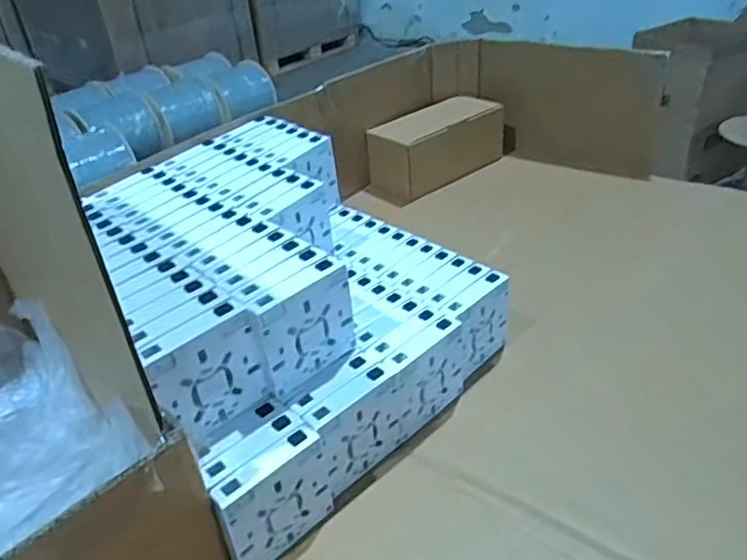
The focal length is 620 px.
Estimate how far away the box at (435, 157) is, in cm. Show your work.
Opposite edges: (369, 175), (504, 121)
Actual span ≈ 23.1 cm
Apparent span = √((504 - 369)² + (175 - 121)²) = 145 px
Distance = focal length · actual span / apparent span = 620 · 23.1 / 145 = 98.8 cm
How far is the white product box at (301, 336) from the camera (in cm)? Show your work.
Opposite edges: (332, 256), (279, 399)
Actual span ≈ 12.3 cm
Apparent span = √((332 - 279)² + (399 - 256)²) = 153 px
Distance = focal length · actual span / apparent span = 620 · 12.3 / 153 = 49.8 cm
